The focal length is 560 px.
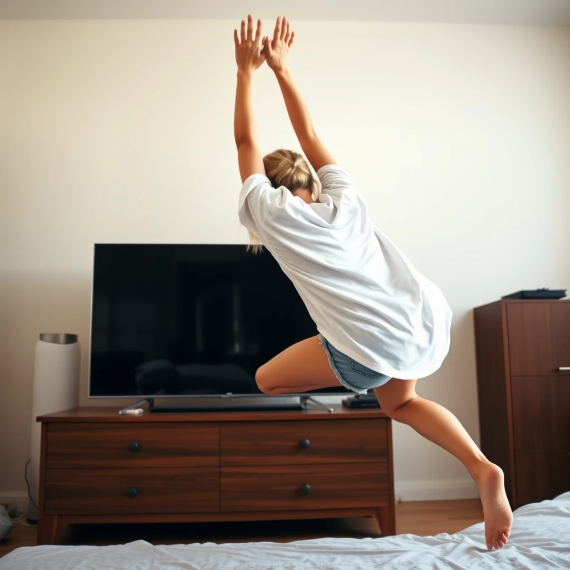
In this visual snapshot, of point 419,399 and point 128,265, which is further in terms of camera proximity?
point 128,265

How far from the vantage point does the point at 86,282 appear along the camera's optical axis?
3.40 meters

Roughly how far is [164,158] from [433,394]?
7.22ft

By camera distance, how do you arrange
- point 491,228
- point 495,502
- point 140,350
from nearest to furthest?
point 495,502 < point 140,350 < point 491,228

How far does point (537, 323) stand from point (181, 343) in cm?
194

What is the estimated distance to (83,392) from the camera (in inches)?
131

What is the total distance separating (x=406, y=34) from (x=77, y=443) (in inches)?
124

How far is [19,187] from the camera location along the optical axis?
11.3 feet

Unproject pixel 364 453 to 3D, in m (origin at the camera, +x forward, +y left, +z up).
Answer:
(2.75, -0.39, -0.82)

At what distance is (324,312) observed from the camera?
4.86ft

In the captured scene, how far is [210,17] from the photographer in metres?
3.61

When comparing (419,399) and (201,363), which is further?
(201,363)

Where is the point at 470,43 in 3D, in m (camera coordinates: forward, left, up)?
(3.73, -1.23, 1.59)

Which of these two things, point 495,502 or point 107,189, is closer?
point 495,502

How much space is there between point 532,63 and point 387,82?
100cm

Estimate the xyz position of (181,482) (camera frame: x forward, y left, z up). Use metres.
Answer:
(2.69, 0.49, -0.94)

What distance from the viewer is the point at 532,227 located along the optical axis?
11.9 ft

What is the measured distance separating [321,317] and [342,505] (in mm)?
1549

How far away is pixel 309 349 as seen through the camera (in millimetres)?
1589

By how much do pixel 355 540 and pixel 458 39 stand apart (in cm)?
331

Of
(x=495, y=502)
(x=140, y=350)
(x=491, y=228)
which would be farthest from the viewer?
(x=491, y=228)

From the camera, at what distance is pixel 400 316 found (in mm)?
1450

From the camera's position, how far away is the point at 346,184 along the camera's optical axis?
1.65m
